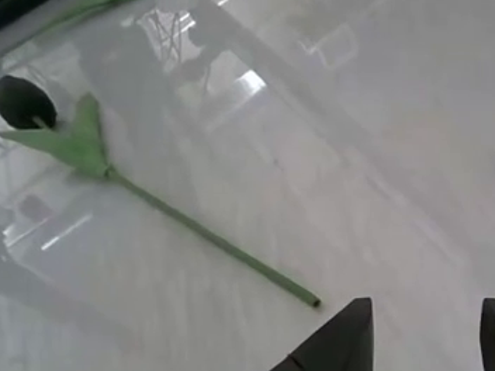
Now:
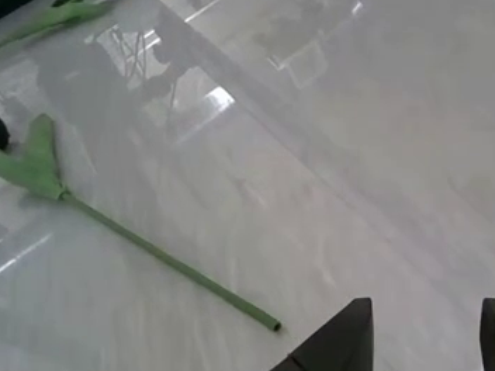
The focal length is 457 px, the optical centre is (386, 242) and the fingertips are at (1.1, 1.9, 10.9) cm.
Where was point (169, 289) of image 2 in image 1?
[210, 264]
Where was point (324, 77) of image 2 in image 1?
[355, 59]
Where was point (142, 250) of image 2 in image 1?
[184, 226]
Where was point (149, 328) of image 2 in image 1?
[190, 301]
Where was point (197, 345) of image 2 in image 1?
[237, 318]
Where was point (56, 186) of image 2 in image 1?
[102, 163]
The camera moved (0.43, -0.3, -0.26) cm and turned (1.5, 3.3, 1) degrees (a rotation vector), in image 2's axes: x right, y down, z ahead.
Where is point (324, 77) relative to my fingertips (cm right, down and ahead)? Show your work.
Same point in image 1: (355, 59)
Lens distortion: small
Corrected for the turn = (355, 59) rotated by (-1.5, -3.3, -1) degrees = (326, 73)
Parallax in y = 73 - 77 = -4 px, too small to triangulate
Depth ~ 26.7 cm
Right of the camera = (x - centre x) * depth / focal length = (324 - 386) * 26.7 / 457 = -3.6 cm
Down from the camera = (y - centre y) * depth / focal length = (77 - 242) * 26.7 / 457 = -9.6 cm
From the fingertips = (right, down, depth) - fingertips = (-3.6, -9.6, 26.7) - (1.1, 1.9, 10.9) = (-4.7, -11.5, 15.8) cm
Would the fingertips close on that exact spot? no
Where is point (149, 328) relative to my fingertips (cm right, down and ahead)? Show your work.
Same point in image 1: (190, 301)
Lens distortion: small
Corrected for the turn = (190, 301) rotated by (-1.5, -3.3, -1) degrees = (158, 319)
Parallax in x = 158 - 149 = 9 px, too small to triangulate
Depth ~ 19.8 cm
Right of the camera = (x - centre x) * depth / focal length = (149 - 386) * 19.8 / 457 = -10.3 cm
Down from the camera = (y - centre y) * depth / focal length = (328 - 242) * 19.8 / 457 = 3.7 cm
From the fingertips = (right, down, depth) - fingertips = (-10.3, 3.7, 19.8) - (1.1, 1.9, 10.9) = (-11.4, 1.8, 8.9) cm
Would the fingertips close on that exact spot? no
